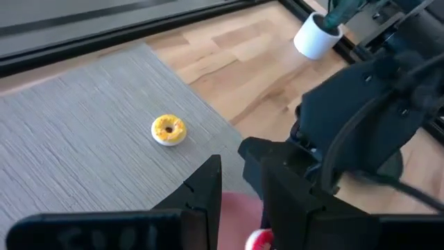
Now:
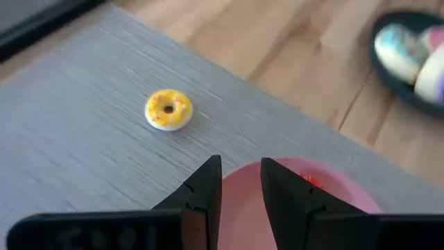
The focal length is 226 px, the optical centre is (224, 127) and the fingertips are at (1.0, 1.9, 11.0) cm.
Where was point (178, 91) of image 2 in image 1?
[179, 118]
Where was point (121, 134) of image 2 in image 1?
[128, 138]
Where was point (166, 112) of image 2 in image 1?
[167, 131]
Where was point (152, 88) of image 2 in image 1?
[159, 111]
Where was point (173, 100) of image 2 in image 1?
[174, 124]
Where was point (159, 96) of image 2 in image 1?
[165, 118]
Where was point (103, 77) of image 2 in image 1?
[123, 93]
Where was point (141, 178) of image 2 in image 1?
[138, 175]
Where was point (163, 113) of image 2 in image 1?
[164, 131]
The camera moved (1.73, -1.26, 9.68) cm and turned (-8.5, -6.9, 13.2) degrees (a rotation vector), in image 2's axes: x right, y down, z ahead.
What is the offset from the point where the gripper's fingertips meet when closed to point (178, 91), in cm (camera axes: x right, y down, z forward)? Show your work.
In image 1: (179, 118)
Lens distortion: small
With the camera's turn undone = (179, 118) rotated by (8.5, 6.9, -13.2) degrees = (201, 92)
Disparity in x = 201 - 178 = 23 px
Pixels from centre = 201 - 224 = -23 px
Depth = (focal length * move right - pixels from centre * move ahead) / disparity = (226 * 1.73 - (-23) * 9.68) / 23 = (390.98 - (-222.64)) / 23 = 613.62 / 23 = 26.7 cm
Right of the camera = (x - centre x) * depth / focal length = (178 - 224) * 26.7 / 226 = -5.4 cm
Down from the camera = (y - centre y) * depth / focal length = (91 - 127) * 26.7 / 226 = -4.3 cm
Offset = (right, down, depth) - fingertips = (-5.4, -4.3, 26.7) - (1.0, 1.9, 11.0) = (-6.4, -6.2, 15.7) cm
If I closed now, would that point be between the fingertips? no
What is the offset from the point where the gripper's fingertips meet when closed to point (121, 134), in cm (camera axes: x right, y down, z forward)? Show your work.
In image 1: (128, 138)
Lens distortion: small
With the camera's turn undone = (128, 138) rotated by (8.5, 6.9, -13.2) degrees = (160, 123)
Disparity in x = 160 - 121 = 39 px
Pixels from centre = 160 - 224 = -64 px
Depth = (focal length * move right - pixels from centre * move ahead) / disparity = (226 * 1.73 - (-64) * 9.68) / 39 = (390.98 - (-619.52)) / 39 = 1010.5 / 39 = 25.9 cm
Right of the camera = (x - centre x) * depth / focal length = (121 - 224) * 25.9 / 226 = -11.8 cm
Down from the camera = (y - centre y) * depth / focal length = (134 - 127) * 25.9 / 226 = 0.8 cm
Offset = (right, down, depth) - fingertips = (-11.8, 0.8, 25.9) - (1.0, 1.9, 11.0) = (-12.8, -1.1, 14.9) cm
If I closed now, would that point be between the fingertips? no
